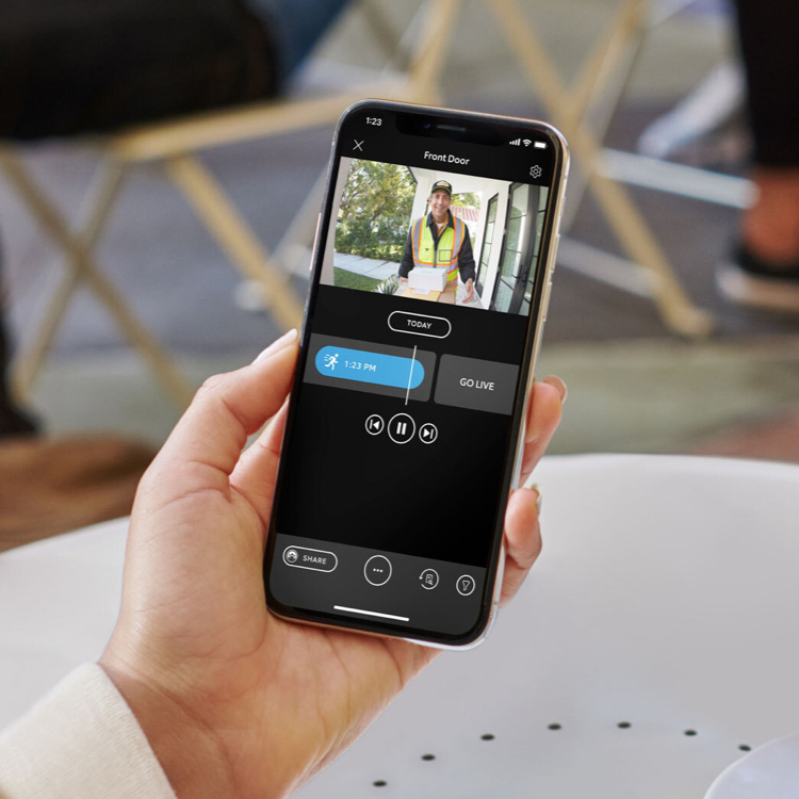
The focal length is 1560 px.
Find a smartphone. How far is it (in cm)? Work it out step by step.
Pixel: (413, 373)
Edge pixels: (371, 633), (460, 113)
Size in the image = sqrt((460 - 371)^2 + (633 - 113)^2) = 528 px
True size ≈ 14.2 cm
Depth = focal length * true size / size in the image = 1560 * 14.2 / 528 = 42.0 cm
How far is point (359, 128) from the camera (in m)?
0.425
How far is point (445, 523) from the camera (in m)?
0.417
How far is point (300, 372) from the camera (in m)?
0.425
